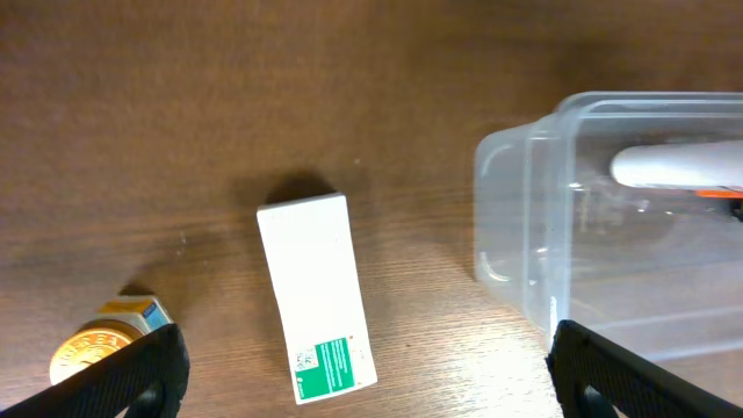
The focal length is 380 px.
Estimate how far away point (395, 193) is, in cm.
25.4
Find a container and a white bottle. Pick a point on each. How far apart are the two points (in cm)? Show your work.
Container: at (612, 256), depth ≈ 29.8 cm
White bottle: at (671, 166), depth ≈ 23.9 cm
Offset across the image ≈ 6.5 cm
Depth offset = 29.8 - 23.9 = 5.9 cm
Total distance = √(offset across the image² + depth offset²) = √(6.5² + 5.9²) = 8.8 cm
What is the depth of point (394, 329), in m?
0.263
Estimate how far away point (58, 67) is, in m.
0.206
